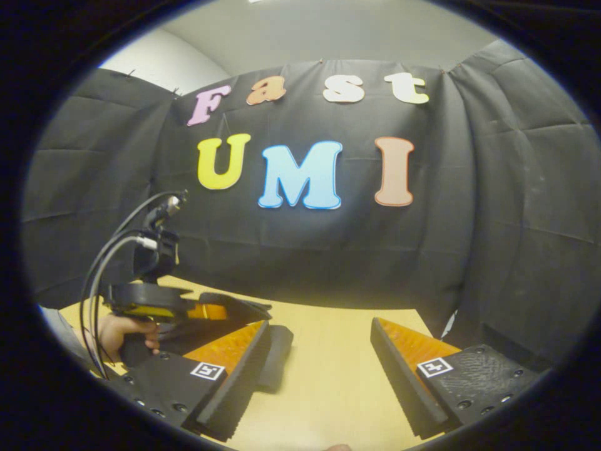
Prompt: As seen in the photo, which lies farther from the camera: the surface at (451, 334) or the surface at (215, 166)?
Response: The surface at (215, 166).

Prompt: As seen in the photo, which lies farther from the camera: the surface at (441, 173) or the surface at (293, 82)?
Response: The surface at (293, 82).

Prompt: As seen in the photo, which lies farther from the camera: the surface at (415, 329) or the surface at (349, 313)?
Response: The surface at (349, 313).

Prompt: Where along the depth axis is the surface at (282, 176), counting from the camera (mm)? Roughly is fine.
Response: 841 mm.

